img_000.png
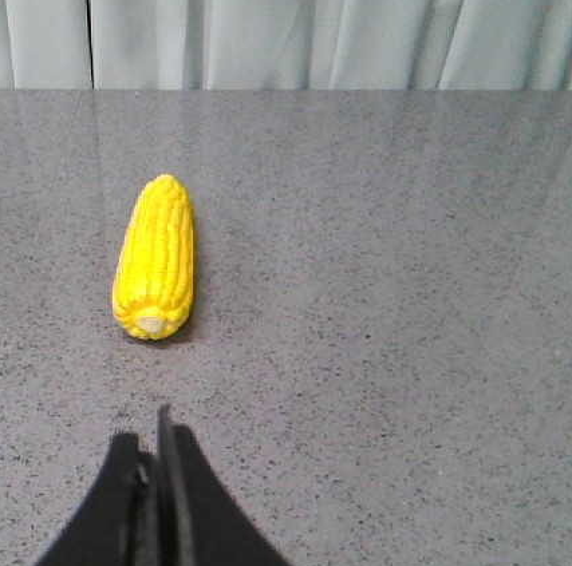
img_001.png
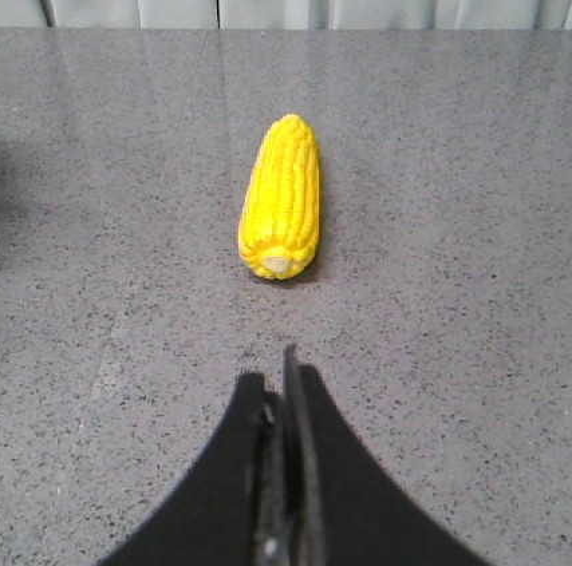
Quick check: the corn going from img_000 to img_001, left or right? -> right
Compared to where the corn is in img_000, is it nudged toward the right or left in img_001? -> right
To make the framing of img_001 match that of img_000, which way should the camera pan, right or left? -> right
